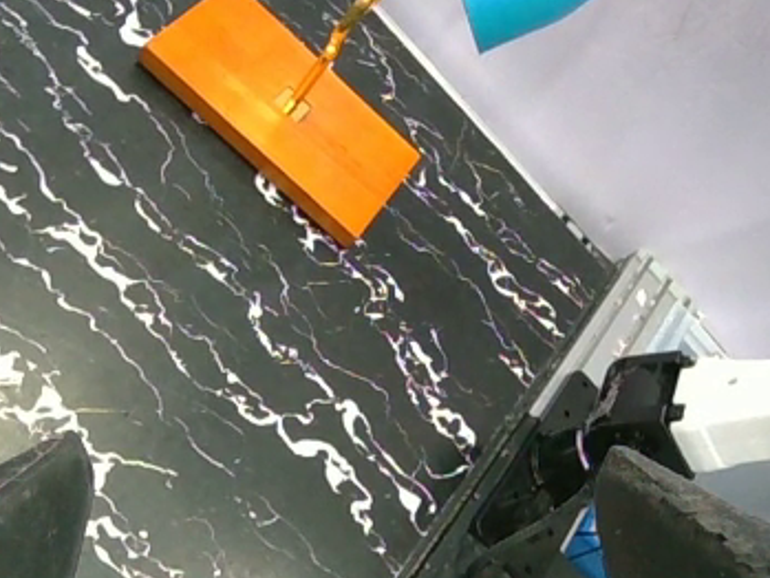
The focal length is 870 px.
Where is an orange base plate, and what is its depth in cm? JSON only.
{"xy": [228, 60], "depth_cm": 66.0}
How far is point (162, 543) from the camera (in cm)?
51.7
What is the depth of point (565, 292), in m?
0.792
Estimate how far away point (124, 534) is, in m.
0.509
